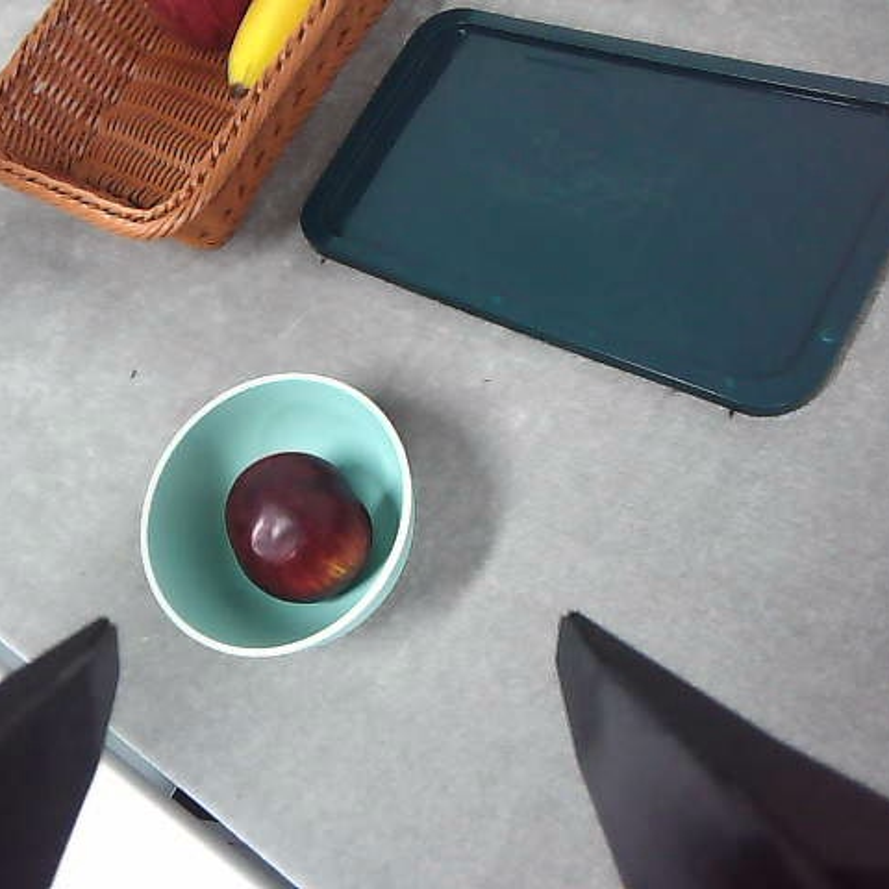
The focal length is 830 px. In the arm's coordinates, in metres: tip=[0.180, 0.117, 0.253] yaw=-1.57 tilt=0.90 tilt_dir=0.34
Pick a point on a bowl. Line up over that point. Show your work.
Bowl: pixel (178, 525)
Going straight down, the gripper lands at: (566, 778)
Error right in the picture ≈ -0.156 m
Error up in the picture ≈ 0.106 m
Picture right, in the arm's axes = (cos(yaw), sin(yaw)) = (cos(-1.57), sin(-1.57)) = (0.001, -1.000)
Picture up, in the arm's axes = (-sin(yaw), cos(yaw)) = (1.000, 0.001)
Move = error right × picture right + error up × picture up = -0.156 × (0.001, -1.000) + 0.106 × (1.000, 0.001) = (0.106, 0.156) m
Goal = tip + move = (0.180, 0.117) + (0.106, 0.156) = (0.286, 0.273) m
Length of the move = √(0.106² + 0.156²) = 0.189 m
Lined up already (within 0.02 m)? 0.189 ≥ 0.02, so no
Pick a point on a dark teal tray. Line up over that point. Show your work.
Dark teal tray: pixel (619, 195)
Going straight down, the gripper lands at: (566, 778)
Error right in the picture ≈ 0.054 m
Error up in the picture ≈ 0.252 m
Picture right, in the arm's axes = (cos(yaw), sin(yaw)) = (cos(-1.57), sin(-1.57)) = (0.001, -1.000)
Picture up, in the arm's axes = (-sin(yaw), cos(yaw)) = (1.000, 0.001)
Move = error right × picture right + error up × picture up = 0.054 × (0.001, -1.000) + 0.252 × (1.000, 0.001) = (0.252, -0.054) m
Goal = tip + move = (0.180, 0.117) + (0.252, -0.054) = (0.432, 0.063) m
Length of the move = √(0.252² + (-0.054)²) = 0.258 m
Lined up already (within 0.02 m)? 0.258 ≥ 0.02, so no
